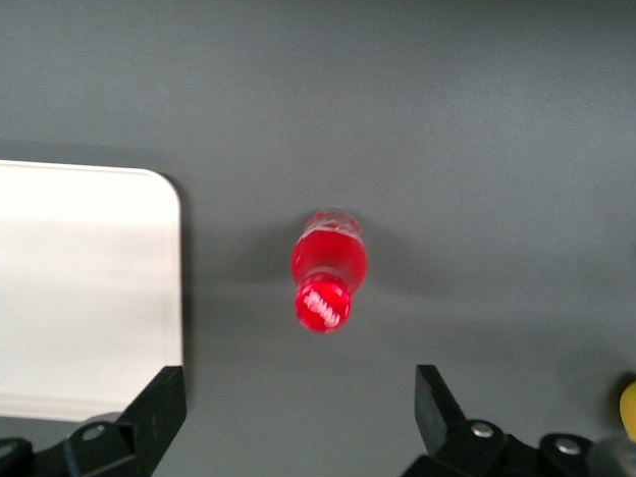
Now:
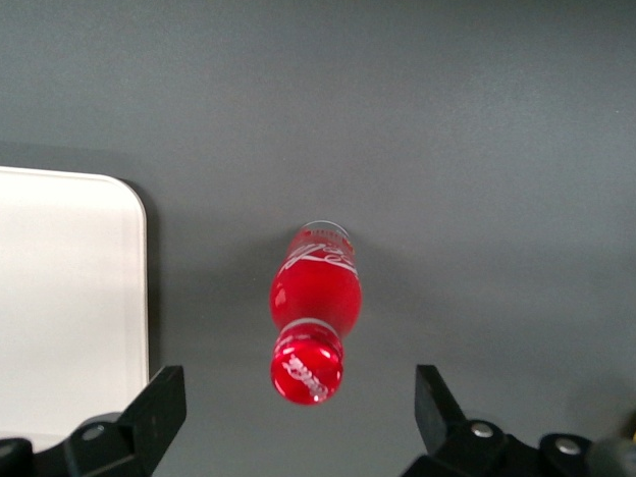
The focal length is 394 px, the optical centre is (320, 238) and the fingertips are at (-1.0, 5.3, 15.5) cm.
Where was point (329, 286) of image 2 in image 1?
[339, 248]
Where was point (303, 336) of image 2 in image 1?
[319, 278]
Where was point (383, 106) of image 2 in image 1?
[385, 104]
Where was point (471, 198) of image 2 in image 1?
[464, 183]
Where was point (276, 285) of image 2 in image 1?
[295, 251]
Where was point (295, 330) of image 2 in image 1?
[312, 276]
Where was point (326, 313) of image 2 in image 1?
[337, 265]
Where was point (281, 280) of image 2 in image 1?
[299, 246]
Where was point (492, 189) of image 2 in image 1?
[483, 174]
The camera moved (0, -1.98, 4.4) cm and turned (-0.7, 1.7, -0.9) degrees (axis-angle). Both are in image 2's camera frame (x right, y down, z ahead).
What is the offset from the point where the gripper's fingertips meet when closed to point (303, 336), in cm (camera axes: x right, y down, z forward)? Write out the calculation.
Same point in image 1: (319, 278)
Lens distortion: small
Without the rotation = (319, 278) rotated by (0.7, -1.7, 0.9) degrees = (307, 273)
Parallax in y = 273 - 336 = -63 px
Pixels from centre = 273 - 238 = 35 px
Depth = (focal length · move down - pixels from centre · move ahead) / parallax = (394 · (-1.98) - 35 · 4.4) / (-63) = (-780.12 - 154) / (-63) = -934.12 / (-63) = 14.8 cm
Right of the camera = (x - centre x) · depth / focal length = (303 - 320) · 14.8 / 394 = -0.6 cm
Down from the camera = (y - centre y) · depth / focal length = (336 - 238) · 14.8 / 394 = 3.7 cm
Offset = (right, down, depth) - fingertips = (-0.6, 3.7, 14.8) - (-1.0, 5.3, 15.5) = (0.4, -1.6, -0.7) cm
Between the fingers? maybe
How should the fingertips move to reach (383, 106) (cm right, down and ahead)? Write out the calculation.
Same point in image 1: (385, 104)
Lens distortion: small
Without the rotation = (385, 104) rotated by (0.7, -1.7, 0.9) degrees = (375, 100)
Parallax in x = 375 - 383 = -8 px, too small to triangulate
Depth by eye ≈ 30.1 cm
Right of the camera = (x - centre x) · depth / focal length = (383 - 320) · 30.1 / 394 = 4.8 cm
Down from the camera = (y - centre y) · depth / focal length = (106 - 238) · 30.1 / 394 = -10.1 cm
Offset = (right, down, depth) - fingertips = (4.8, -10.1, 30.1) - (-1.0, 5.3, 15.5) = (5.8, -15.4, 14.6) cm
Between the fingers? no
